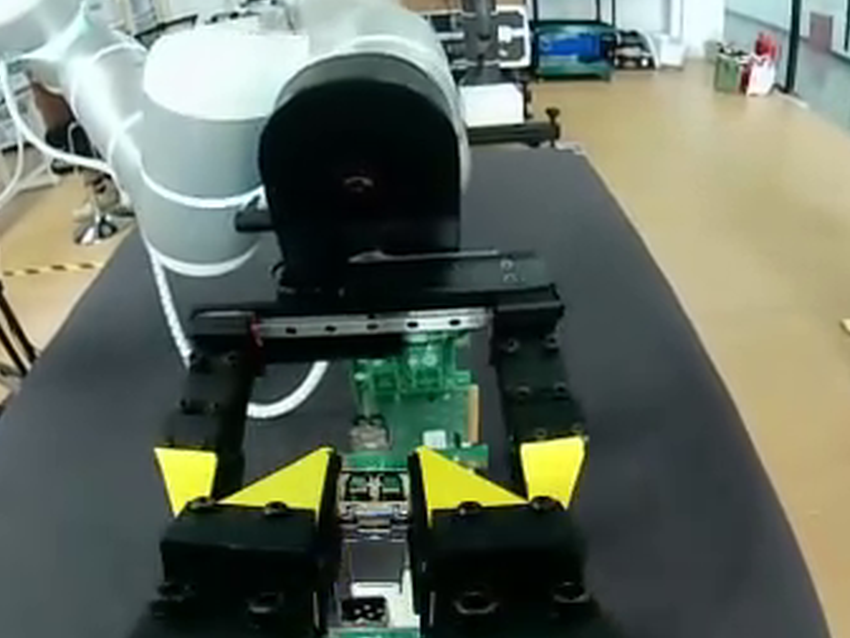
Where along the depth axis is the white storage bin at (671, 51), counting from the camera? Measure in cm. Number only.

362.4

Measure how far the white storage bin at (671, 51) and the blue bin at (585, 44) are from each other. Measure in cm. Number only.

85.0

